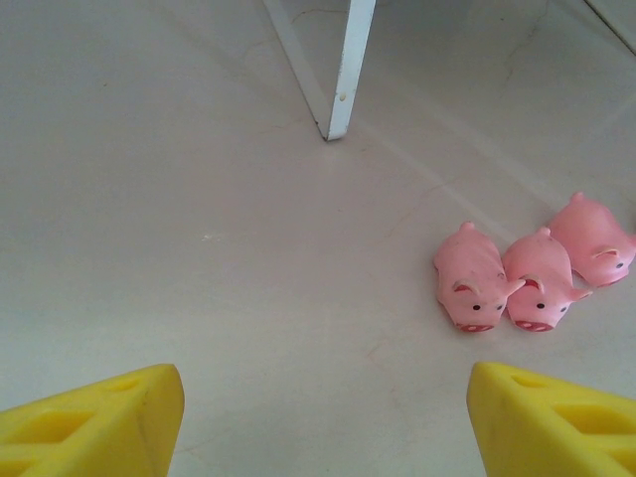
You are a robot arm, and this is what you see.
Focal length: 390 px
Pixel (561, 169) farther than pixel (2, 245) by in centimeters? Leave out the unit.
6.8

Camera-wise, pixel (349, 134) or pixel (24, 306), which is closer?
pixel (24, 306)

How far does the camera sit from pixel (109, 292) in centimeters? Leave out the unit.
17.6

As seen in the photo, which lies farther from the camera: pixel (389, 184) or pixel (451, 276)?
pixel (389, 184)

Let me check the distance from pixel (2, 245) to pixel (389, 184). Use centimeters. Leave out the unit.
19.5

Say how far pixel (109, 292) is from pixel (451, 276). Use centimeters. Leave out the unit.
15.6

